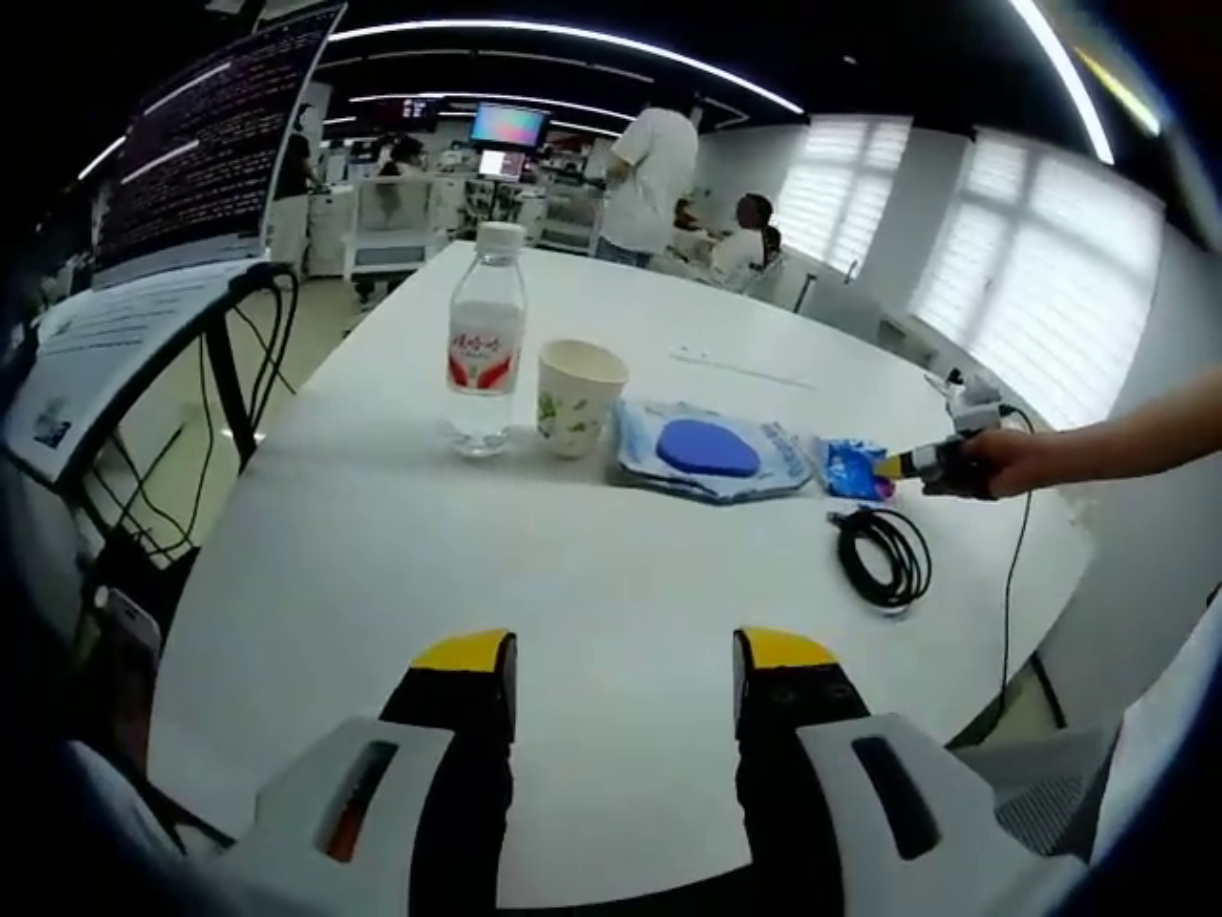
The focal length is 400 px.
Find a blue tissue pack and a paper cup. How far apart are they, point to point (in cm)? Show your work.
Blue tissue pack: pixel (728, 459), depth ≈ 38.2 cm
Paper cup: pixel (583, 363), depth ≈ 32.5 cm
Offset across the image ≈ 15.6 cm
Depth offset = 38.2 - 32.5 = 5.7 cm
Total distance = sqrt(offset across the image^2 + depth offset^2) = sqrt(15.6^2 + 5.7^2) = 16.6 cm
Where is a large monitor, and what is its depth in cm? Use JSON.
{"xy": [503, 128], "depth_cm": 226.2}
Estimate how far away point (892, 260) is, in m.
2.50
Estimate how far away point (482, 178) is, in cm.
257.8
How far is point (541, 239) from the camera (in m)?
2.86
